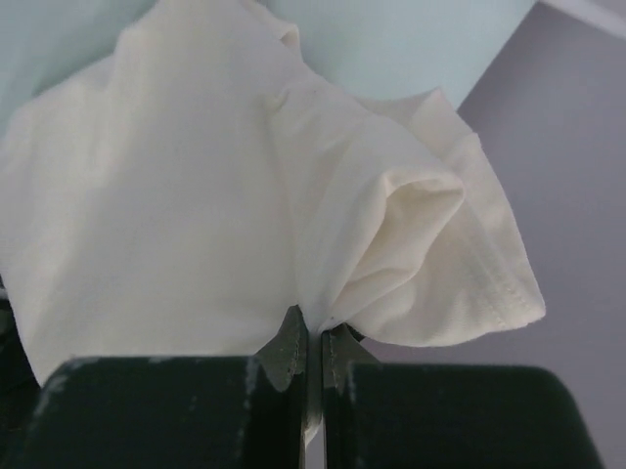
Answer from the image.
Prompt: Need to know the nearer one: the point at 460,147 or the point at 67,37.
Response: Pretty sure it's the point at 460,147.

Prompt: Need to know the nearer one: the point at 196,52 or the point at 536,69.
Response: Pretty sure it's the point at 196,52.

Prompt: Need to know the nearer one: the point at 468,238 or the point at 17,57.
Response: Pretty sure it's the point at 468,238.

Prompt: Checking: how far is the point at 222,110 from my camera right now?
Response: Somewhere near 0.219 m.

